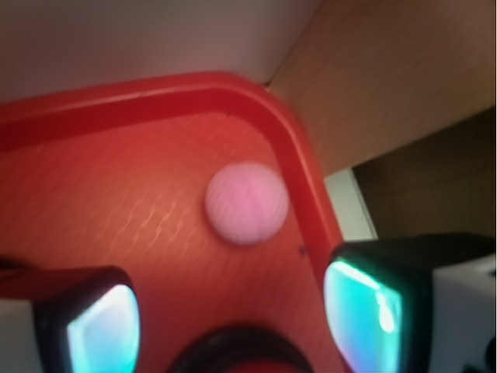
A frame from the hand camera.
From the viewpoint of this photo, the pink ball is 11.7 centimeters away.
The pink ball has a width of 4.2 centimeters.
